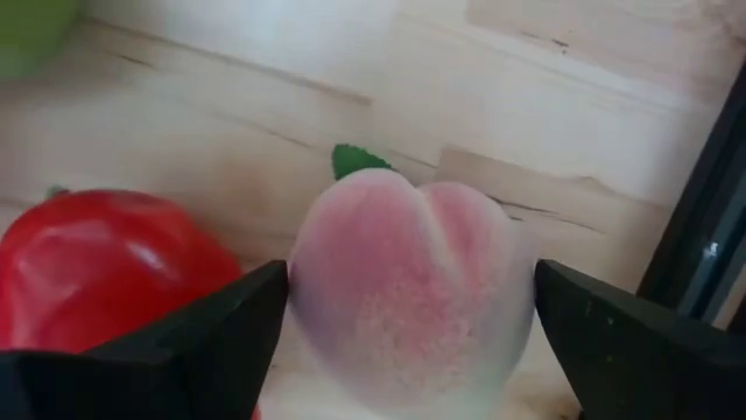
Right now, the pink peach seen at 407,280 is 0.8 cm from the gripper tips.
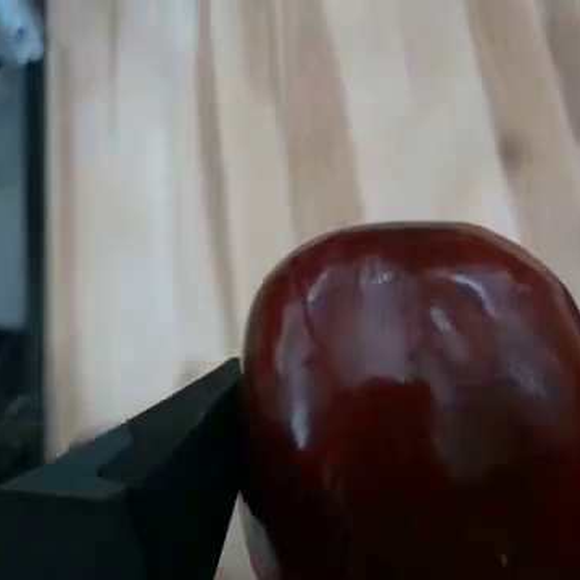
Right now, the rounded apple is 3.5 cm from the gripper tips.
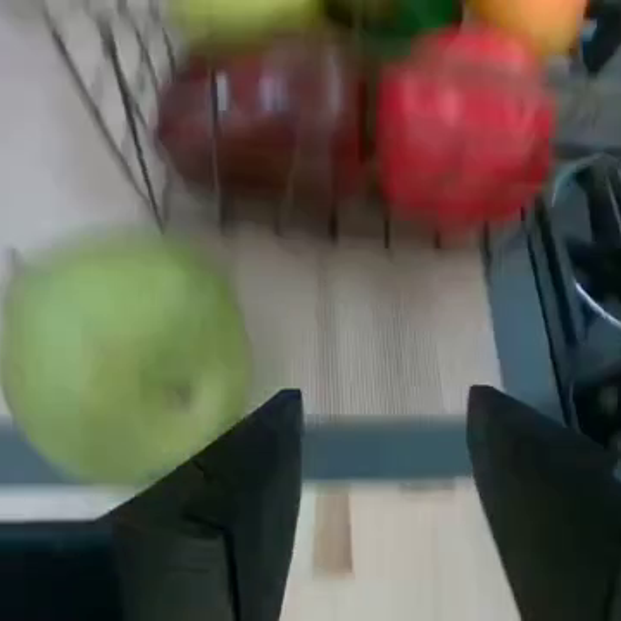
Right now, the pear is 8.2 cm from the gripper tips.
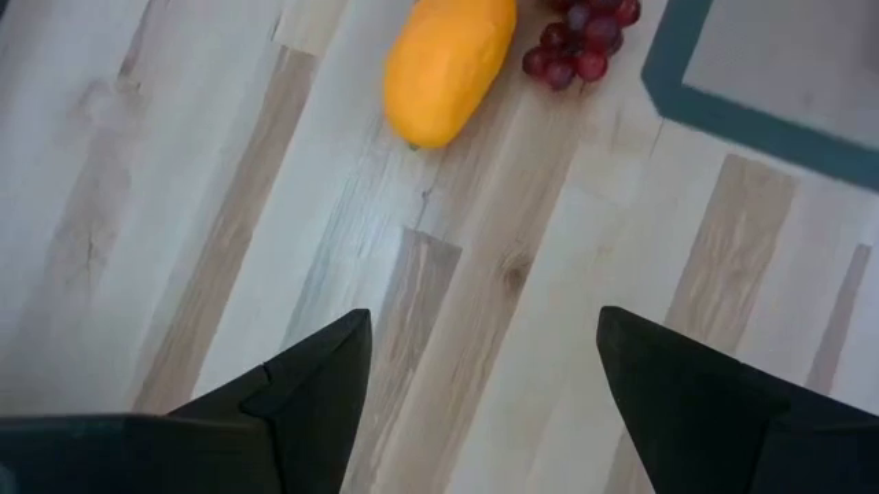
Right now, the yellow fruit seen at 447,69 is 18.0 cm from the gripper tips.
